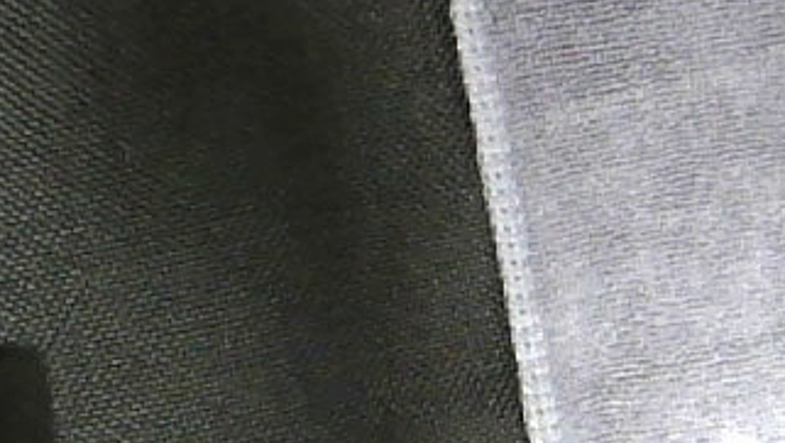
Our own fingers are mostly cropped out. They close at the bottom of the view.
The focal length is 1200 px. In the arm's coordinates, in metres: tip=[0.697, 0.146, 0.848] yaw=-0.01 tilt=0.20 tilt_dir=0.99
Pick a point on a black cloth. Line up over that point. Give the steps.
Black cloth: pixel (79, 62)
Spot straight below the gripper: (402, 164)
Error right in the image ≈ -0.059 m
Error up in the image ≈ 0.019 m
Image right, in the arm's axes = (cos(yaw), sin(yaw)) = (cos(-0.01), sin(-0.01)) = (1.000, -0.010)
Image up, in the arm's axes = (-sin(yaw), cos(yaw)) = (0.010, 1.000)
Move = error right * image right + error up * image up = -0.059 * (1.000, -0.010) + 0.019 * (0.010, 1.000) = (-0.059, 0.020) m
New position = tip + move = (0.697, 0.146) + (-0.059, 0.020) = (0.638, 0.166) m
Distance to move = sqrt((-0.059)^2 + 0.020^2) = 0.062 m
Lined up to begin with (within 0.02 m)? 0.062 >= 0.02, so no
